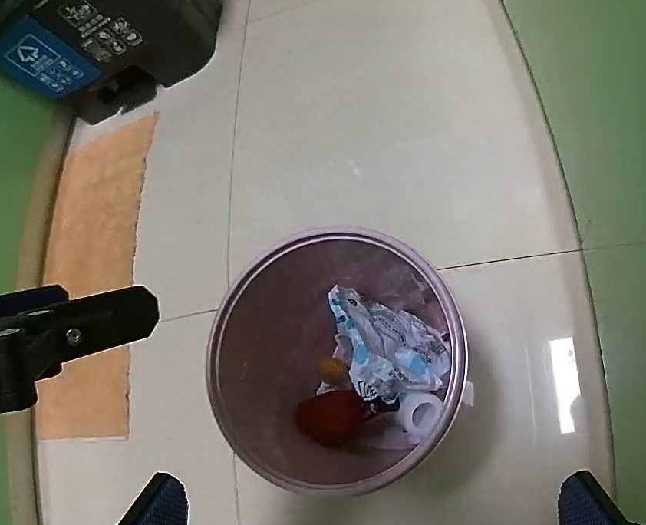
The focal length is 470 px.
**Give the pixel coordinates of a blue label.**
x=42, y=57

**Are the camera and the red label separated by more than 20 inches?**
not found

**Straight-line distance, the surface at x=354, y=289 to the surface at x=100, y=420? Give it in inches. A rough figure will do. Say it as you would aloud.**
twenty inches

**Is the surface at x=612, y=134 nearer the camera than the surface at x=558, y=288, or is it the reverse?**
the surface at x=612, y=134

